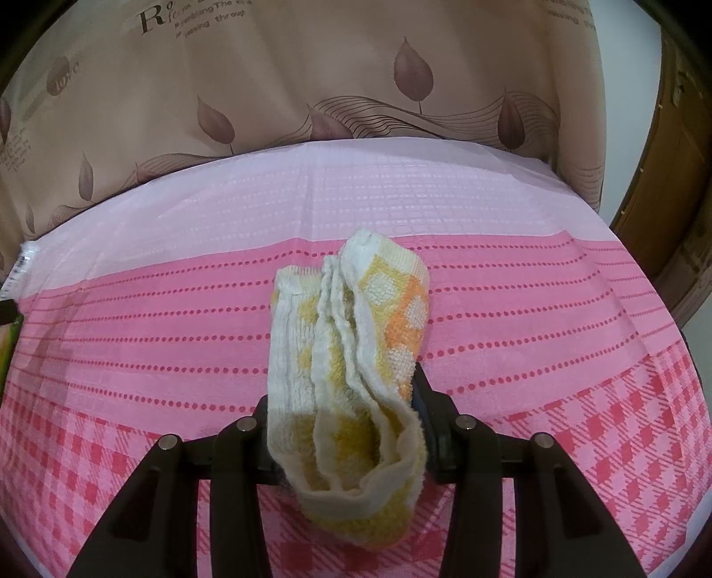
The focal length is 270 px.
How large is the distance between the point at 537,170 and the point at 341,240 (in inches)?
12.53

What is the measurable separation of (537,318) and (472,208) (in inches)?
4.68

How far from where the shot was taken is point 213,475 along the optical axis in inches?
2.08

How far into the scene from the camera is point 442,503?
8.7 cm

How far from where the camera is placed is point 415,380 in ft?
0.317

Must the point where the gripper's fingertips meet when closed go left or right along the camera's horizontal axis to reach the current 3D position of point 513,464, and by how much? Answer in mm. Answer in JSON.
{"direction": "right", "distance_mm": 46}

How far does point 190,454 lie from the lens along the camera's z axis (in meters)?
0.063

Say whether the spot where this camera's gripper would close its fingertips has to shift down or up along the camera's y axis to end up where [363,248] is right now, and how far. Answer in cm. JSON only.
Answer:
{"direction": "up", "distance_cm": 5.8}

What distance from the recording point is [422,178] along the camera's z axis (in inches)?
9.84

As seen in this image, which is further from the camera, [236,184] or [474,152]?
[474,152]

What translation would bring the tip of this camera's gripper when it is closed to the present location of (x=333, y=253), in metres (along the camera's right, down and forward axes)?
(-0.016, -0.067, 0.052)

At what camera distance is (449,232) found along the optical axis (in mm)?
196

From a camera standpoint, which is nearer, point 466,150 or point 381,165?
point 381,165

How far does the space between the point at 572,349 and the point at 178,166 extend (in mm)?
484

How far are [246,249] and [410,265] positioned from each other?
12.6cm

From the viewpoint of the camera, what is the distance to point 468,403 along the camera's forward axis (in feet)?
0.377

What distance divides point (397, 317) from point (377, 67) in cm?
33.0

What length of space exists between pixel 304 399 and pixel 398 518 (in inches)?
1.89

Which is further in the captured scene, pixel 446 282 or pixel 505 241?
pixel 505 241

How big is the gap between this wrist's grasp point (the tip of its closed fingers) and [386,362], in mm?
44

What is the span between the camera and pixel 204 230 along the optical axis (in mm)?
207

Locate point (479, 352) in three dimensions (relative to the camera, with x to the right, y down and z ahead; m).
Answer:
(0.065, 0.028, 0.132)

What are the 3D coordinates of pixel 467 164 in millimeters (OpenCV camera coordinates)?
(134, -161, 278)

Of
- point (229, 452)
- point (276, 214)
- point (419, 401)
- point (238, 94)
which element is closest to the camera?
point (229, 452)

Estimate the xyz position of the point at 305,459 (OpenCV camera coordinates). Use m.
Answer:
(-0.014, 0.046, 0.069)

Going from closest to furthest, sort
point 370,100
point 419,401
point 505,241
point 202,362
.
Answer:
point 419,401 < point 202,362 < point 505,241 < point 370,100

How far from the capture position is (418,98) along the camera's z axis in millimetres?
286
